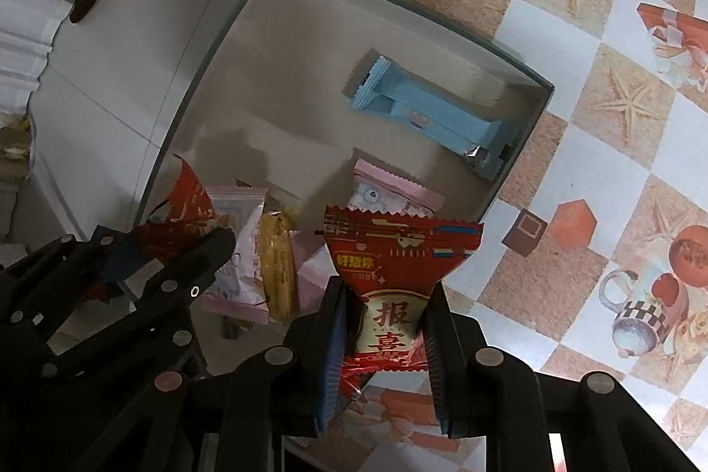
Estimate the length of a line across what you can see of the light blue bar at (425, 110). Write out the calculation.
Physical size ≈ 9.9 cm
Endpoints: (364, 78), (512, 155)
Size in pixels = √((512 − 364)² + (155 − 78)²) = 167 px
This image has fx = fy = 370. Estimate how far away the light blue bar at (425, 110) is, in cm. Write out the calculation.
Distance = focal length × physical size / size in pixels = 370 × 9.9 / 167 = 21.9 cm
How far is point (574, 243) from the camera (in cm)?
20.1
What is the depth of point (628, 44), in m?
0.188
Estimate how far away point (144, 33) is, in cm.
96.6
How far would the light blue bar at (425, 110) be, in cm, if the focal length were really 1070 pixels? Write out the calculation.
Distance = focal length × physical size / size in pixels = 1070 × 9.9 / 167 = 63.4 cm
